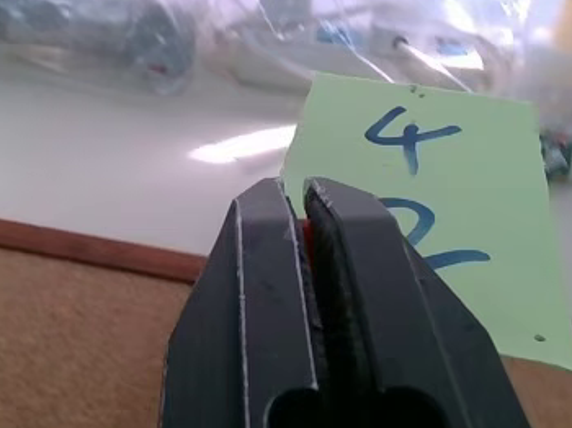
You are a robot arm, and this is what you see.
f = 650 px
### I'd like to know the distance between the green note seen at (438,211) and pixel (352,275). Answer in centimeters. No need to be exact. Return JSON.
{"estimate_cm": 6}

### I'd like to know the distance between pixel (463,203) and pixel (28,325). Answer in centimeters. No need to be exact. Return JSON.
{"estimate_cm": 18}

### I'd like to know the distance between pixel (517,214) and pixel (342,107). Answer in centimeters. No need to be exact. Return JSON.
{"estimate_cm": 5}

### I'd like to know the distance between pixel (120,293) and pixel (61,13). Answer in centimeters. No need to be exact. Return JSON.
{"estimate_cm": 27}

